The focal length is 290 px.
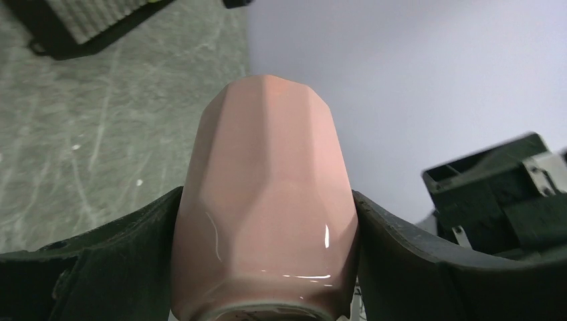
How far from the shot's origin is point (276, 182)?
9.6cm

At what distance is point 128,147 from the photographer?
0.412m

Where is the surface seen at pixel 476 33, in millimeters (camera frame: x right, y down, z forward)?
(453, -302, 668)

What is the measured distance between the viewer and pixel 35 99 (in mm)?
301

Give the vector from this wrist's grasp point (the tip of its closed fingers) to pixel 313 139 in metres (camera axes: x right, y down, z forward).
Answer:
(0.019, -0.027, -0.029)

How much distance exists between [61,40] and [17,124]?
95mm

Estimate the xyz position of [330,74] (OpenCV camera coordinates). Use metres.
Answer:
(0.131, -0.240, 0.788)

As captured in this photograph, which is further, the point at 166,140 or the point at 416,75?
the point at 416,75

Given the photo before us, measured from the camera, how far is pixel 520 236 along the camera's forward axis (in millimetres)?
240

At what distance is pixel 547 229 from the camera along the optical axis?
233 mm

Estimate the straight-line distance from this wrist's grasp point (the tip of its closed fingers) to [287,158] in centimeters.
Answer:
4.8

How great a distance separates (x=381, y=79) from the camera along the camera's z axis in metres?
0.749

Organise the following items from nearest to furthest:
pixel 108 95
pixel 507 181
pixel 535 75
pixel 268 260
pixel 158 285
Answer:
1. pixel 268 260
2. pixel 158 285
3. pixel 507 181
4. pixel 108 95
5. pixel 535 75

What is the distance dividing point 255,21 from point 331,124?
0.798 m

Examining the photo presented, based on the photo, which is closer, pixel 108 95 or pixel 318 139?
pixel 318 139

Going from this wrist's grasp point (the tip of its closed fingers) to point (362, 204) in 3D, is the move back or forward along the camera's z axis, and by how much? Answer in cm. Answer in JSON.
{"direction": "back", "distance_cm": 2.7}

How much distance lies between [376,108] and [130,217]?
0.745m

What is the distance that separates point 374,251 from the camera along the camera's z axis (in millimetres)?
107

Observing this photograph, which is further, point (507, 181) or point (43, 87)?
point (43, 87)

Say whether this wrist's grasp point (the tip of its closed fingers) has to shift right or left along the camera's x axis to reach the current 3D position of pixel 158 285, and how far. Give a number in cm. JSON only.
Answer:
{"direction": "left", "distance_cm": 4.0}

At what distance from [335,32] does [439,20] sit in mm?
250

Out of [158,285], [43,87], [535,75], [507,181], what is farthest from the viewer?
[535,75]

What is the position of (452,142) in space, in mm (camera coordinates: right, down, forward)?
(426, -51, 717)

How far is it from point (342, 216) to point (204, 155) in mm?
57

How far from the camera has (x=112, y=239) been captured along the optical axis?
0.266ft

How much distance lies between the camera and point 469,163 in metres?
0.259

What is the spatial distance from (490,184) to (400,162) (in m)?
0.533
